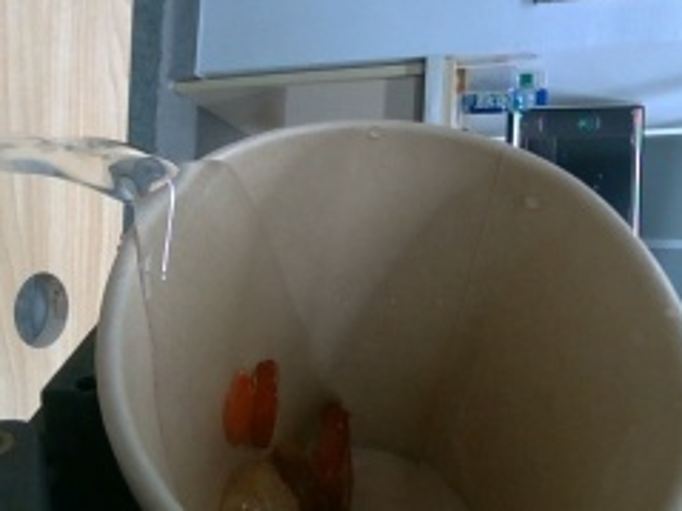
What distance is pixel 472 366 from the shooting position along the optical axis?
12.1cm

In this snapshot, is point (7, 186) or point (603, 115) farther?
point (603, 115)

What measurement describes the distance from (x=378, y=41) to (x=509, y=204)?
1.471m

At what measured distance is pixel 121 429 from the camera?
62 millimetres

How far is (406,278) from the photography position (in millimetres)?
120

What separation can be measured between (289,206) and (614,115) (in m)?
1.849

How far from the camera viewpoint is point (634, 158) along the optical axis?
5.712 feet

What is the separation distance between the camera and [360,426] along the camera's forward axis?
0.478 ft

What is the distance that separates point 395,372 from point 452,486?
0.096 ft

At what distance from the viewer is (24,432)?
0.065m

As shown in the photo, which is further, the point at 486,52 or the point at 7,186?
the point at 486,52

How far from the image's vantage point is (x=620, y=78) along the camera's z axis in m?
1.534

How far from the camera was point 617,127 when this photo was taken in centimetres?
174.6

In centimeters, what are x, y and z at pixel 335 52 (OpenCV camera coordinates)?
(-1.6, -48.6, 151.3)

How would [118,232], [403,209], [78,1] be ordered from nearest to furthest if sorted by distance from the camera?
1. [403,209]
2. [78,1]
3. [118,232]

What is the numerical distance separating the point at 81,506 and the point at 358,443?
8.5 cm

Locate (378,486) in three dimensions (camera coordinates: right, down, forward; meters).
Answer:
(0.008, 0.052, 0.136)

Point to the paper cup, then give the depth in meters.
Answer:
(412,369), 0.133 meters
